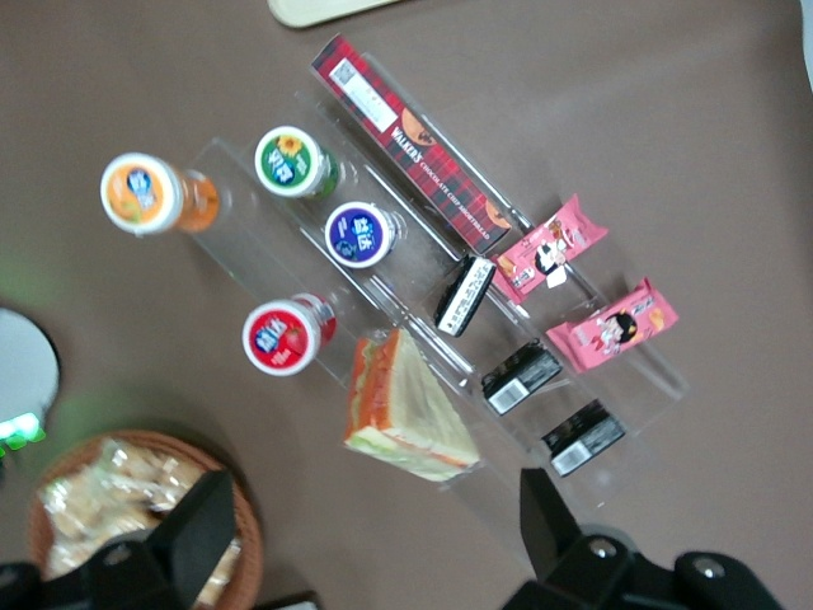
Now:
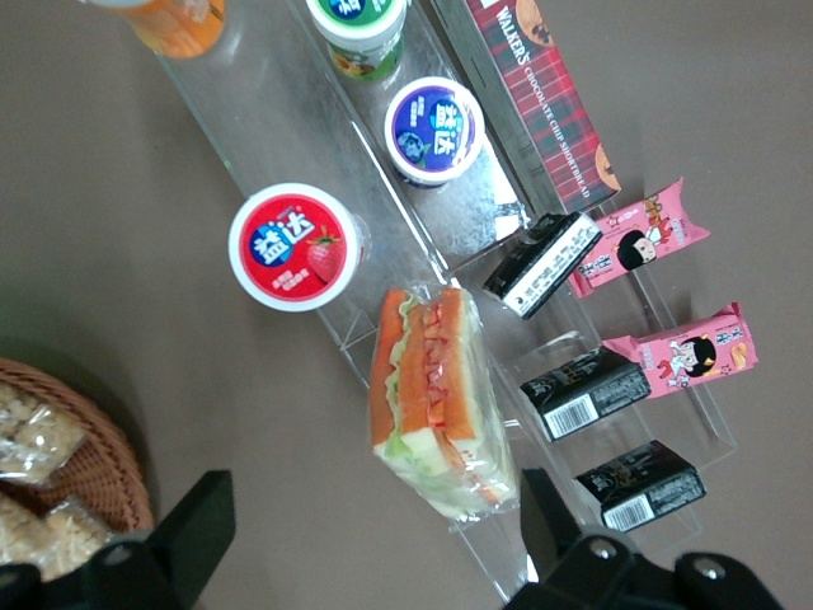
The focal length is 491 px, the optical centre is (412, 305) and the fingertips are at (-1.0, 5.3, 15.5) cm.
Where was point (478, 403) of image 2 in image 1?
[402, 406]
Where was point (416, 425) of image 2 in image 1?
[363, 426]
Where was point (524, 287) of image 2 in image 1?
[450, 316]
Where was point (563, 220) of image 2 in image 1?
[466, 263]
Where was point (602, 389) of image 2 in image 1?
[525, 373]
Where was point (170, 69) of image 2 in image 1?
[197, 237]
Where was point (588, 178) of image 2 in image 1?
[485, 225]
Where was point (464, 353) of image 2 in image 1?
[394, 376]
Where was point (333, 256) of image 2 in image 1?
[301, 339]
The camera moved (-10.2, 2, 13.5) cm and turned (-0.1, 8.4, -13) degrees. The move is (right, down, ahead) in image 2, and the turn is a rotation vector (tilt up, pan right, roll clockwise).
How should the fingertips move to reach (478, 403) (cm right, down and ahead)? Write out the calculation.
In image 1: (402, 406)
Lens distortion: small
Corrected for the turn = (402, 406) rotated by (0.1, -8.4, 13) degrees = (307, 394)
Shift in x = 307 − 478 = -171 px
Pixels from centre = 307 − 412 = -105 px
Depth = (focal length × move right − pixels from centre × move ahead) / shift = (491 × (-10.2) − (-105) × 13.5) / (-171) = (-5008.2 − (-1417.5)) / (-171) = -3590.7 / (-171) = 21.0 cm
Right of the camera = (x − centre x) × depth / focal length = (478 − 412) × 21.0 / 491 = 2.8 cm
Down from the camera = (y − centre y) × depth / focal length = (403 − 305) × 21.0 / 491 = 4.2 cm
Offset = (right, down, depth) − fingertips = (2.8, 4.2, 21.0) − (-1.0, 5.3, 15.5) = (3.8, -1.1, 5.5) cm
If I closed now, would that point be between the fingertips? no
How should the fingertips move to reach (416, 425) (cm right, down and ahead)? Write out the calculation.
In image 1: (363, 426)
Lens distortion: small
Corrected for the turn = (363, 426) rotated by (0.1, -8.4, 13) degrees = (262, 406)
Shift in x = 262 − 416 = -154 px
Pixels from centre = 262 − 412 = -150 px
Depth = (focal length × move right − pixels from centre × move ahead) / shift = (491 × (-10.2) − (-150) × 13.5) / (-154) = (-5008.2 − (-2025)) / (-154) = -2983.2 / (-154) = 19.4 cm
Right of the camera = (x − centre x) × depth / focal length = (416 − 412) × 19.4 / 491 = 0.2 cm
Down from the camera = (y − centre y) × depth / focal length = (425 − 305) × 19.4 / 491 = 4.7 cm
Offset = (right, down, depth) − fingertips = (0.2, 4.7, 19.4) − (-1.0, 5.3, 15.5) = (1.2, -0.6, 3.9) cm
If I closed now, would that point be between the fingertips? no
